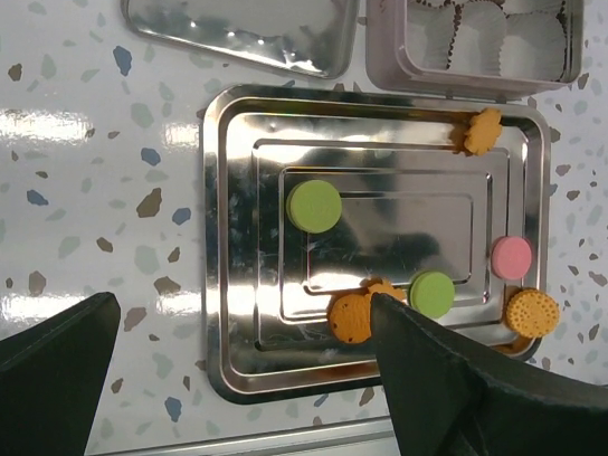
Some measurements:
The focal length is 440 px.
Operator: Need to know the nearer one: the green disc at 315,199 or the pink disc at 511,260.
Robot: the green disc
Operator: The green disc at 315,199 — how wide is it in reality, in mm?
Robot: 48 millimeters
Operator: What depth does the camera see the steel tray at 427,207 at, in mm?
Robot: 406 millimeters
